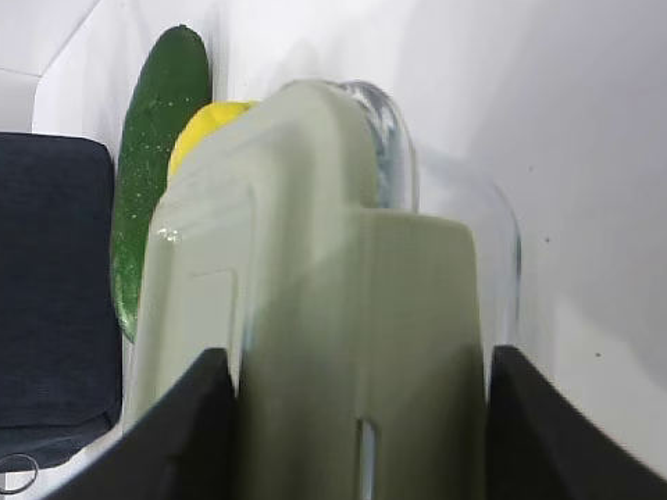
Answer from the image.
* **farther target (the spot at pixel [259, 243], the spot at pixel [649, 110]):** spot at pixel [649, 110]
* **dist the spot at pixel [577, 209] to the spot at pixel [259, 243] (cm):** 8.7
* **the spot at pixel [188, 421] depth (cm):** 9.3
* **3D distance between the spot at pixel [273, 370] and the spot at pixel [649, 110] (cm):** 10.2
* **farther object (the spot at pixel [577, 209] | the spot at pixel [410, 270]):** spot at pixel [577, 209]
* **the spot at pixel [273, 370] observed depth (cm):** 10.1
